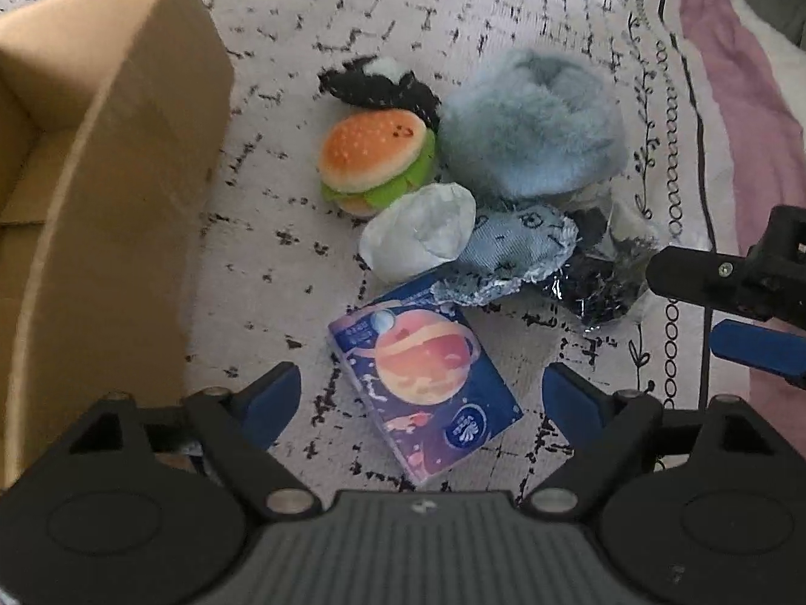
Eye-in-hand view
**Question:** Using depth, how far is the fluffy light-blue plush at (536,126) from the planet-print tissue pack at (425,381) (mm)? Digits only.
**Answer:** 111

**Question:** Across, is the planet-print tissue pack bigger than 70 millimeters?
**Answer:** no

